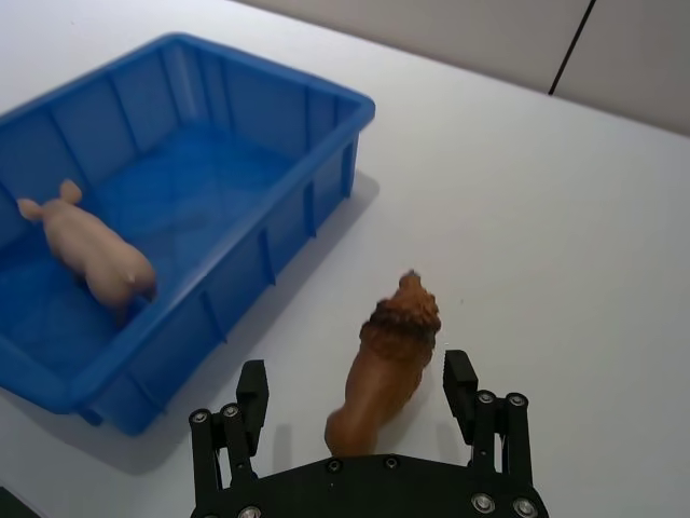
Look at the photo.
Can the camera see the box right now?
Yes
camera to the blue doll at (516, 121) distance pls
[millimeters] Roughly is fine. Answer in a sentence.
This image doesn't seem to have a blue doll in it.
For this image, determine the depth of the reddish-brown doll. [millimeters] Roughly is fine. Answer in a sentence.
Seen from the camera, the reddish-brown doll lies at a depth of 178 mm.
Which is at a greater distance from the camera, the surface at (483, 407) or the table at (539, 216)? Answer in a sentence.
Depth comparison of the surface at (483, 407) and the table at (539, 216): the farther is the table at (539, 216).
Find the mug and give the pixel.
This image doesn't seem to have a mug in it.
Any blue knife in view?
No
